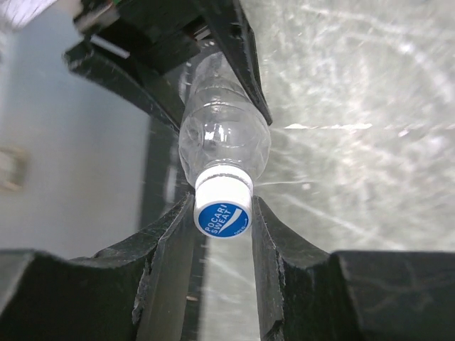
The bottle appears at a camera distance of 16.0 centimeters.
